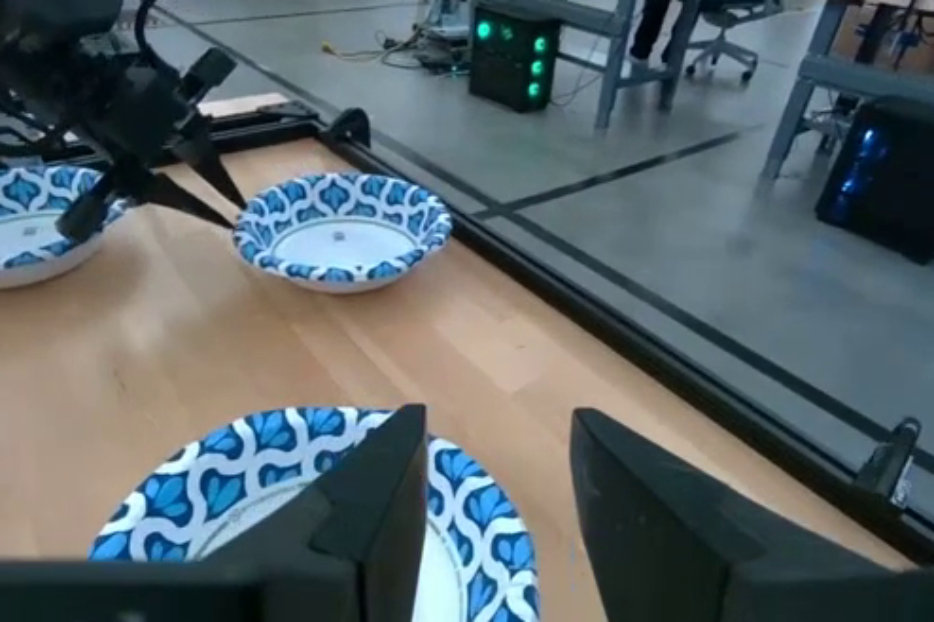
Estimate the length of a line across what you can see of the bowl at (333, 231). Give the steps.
True size ≈ 17.8 cm
Edges: (233, 233), (449, 233)
Size in the image = 449 - 233 = 216 px
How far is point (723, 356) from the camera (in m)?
1.821
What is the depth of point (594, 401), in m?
0.421
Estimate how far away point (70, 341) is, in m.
0.447
